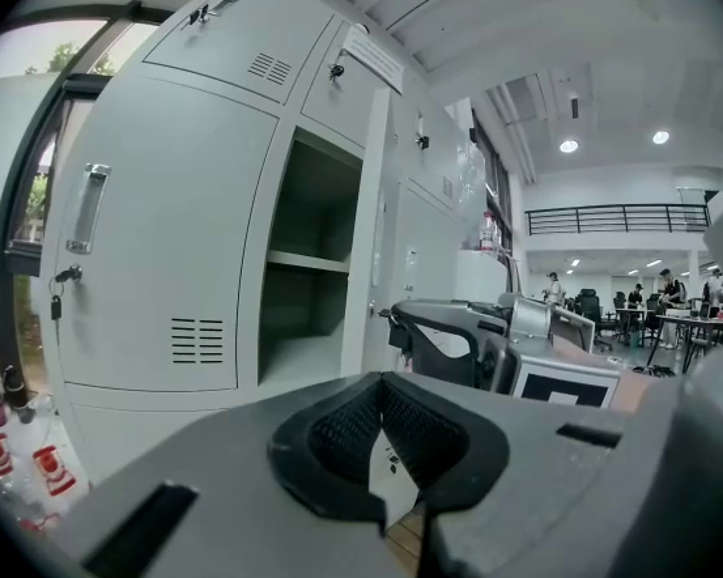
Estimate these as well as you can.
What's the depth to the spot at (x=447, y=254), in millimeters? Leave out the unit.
587
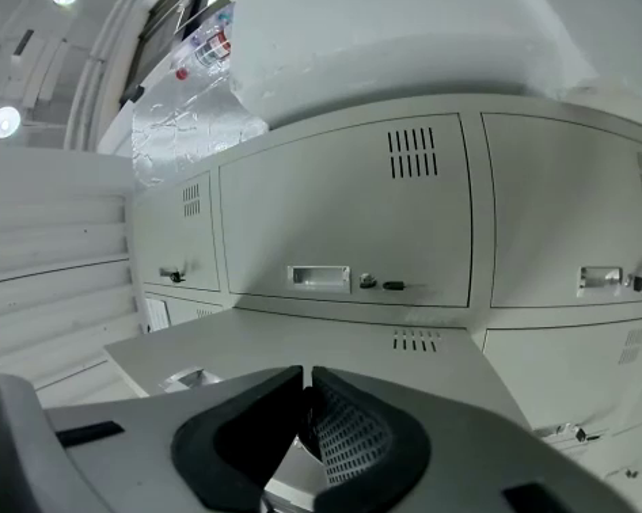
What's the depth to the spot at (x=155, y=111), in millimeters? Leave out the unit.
516
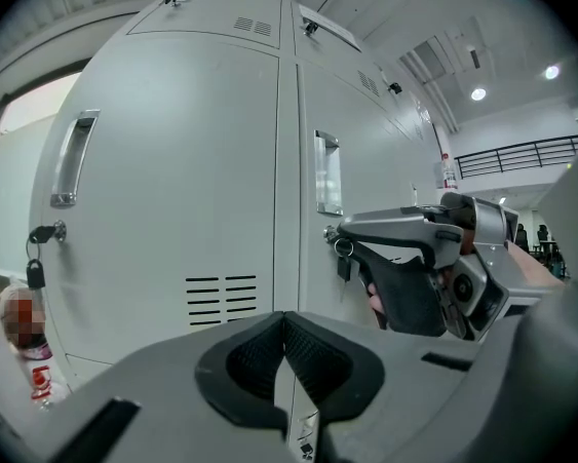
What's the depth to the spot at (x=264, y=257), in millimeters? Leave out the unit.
149
